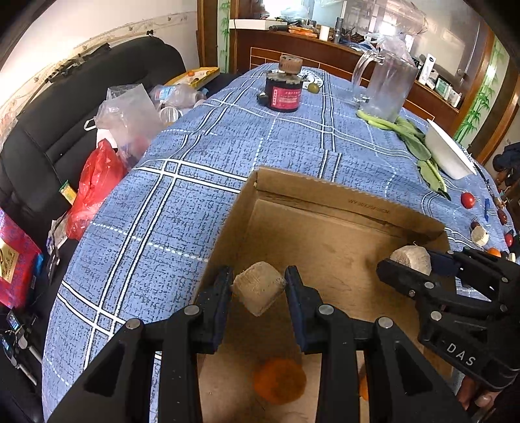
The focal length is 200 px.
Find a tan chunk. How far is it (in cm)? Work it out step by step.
Location: (257, 287)
Opposite edges: (241, 301), (277, 270)
Size in the image = √((277 - 241)² + (301 - 270)²) = 48 px
True size ≈ 2.5 cm
Depth = focal length · true size / size in the image = 200 · 2.5 / 48 = 10.4 cm
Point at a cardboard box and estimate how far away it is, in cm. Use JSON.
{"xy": [334, 231], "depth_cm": 16.8}
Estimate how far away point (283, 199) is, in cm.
17.4
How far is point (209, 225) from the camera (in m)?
0.164
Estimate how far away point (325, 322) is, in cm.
6.6
